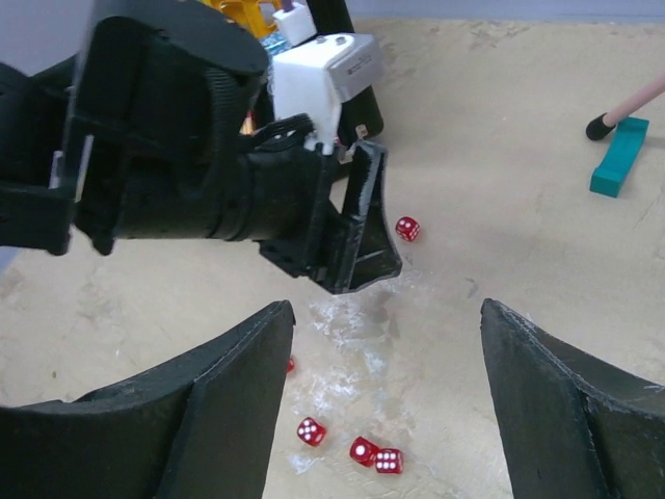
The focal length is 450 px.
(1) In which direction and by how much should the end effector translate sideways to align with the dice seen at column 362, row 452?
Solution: 1.8 cm left
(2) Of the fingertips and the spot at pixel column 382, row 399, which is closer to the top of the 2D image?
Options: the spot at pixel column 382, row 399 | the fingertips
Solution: the fingertips
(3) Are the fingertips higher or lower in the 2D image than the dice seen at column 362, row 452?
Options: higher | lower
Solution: higher
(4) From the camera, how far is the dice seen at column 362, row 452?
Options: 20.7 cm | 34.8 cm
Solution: 34.8 cm
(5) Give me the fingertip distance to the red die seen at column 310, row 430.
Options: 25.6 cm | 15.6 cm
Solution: 25.6 cm
